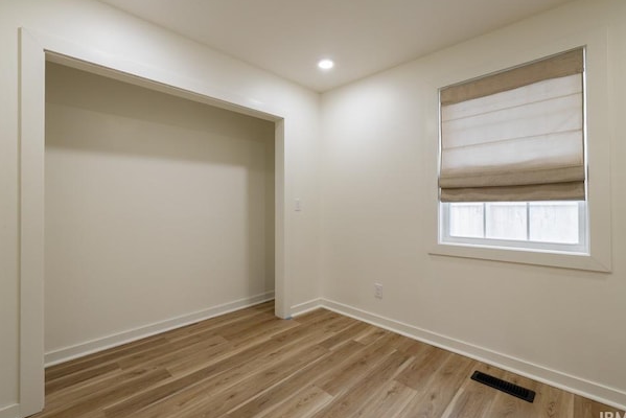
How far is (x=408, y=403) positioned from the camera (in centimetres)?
183

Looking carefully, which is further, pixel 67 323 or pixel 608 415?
pixel 67 323

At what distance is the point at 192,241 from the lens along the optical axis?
313 centimetres

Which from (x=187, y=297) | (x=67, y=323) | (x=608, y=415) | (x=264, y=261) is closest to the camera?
(x=608, y=415)

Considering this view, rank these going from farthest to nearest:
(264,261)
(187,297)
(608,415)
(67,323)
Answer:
(264,261) > (187,297) > (67,323) > (608,415)

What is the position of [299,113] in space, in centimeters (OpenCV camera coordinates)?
(-15, -108, 332)

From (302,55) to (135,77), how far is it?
139cm

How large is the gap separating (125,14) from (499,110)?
9.39 ft

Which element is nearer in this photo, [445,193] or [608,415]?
[608,415]

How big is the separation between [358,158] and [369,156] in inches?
5.4

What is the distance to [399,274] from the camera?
9.33 feet

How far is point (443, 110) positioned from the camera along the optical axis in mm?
2552

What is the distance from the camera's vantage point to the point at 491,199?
2266 mm

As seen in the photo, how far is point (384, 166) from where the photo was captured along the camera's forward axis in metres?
2.95

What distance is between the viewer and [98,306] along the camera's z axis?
99.8 inches

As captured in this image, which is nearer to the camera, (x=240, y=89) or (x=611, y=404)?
(x=611, y=404)

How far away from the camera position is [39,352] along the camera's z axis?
5.77ft

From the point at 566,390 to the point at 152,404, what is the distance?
266 centimetres

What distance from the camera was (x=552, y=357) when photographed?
2.00 metres

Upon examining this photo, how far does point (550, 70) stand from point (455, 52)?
28.7 inches

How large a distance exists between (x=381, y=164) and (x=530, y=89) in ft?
4.23

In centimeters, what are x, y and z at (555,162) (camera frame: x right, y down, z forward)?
(165, -32, 198)

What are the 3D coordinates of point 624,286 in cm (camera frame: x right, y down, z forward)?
(188, 47, 177)
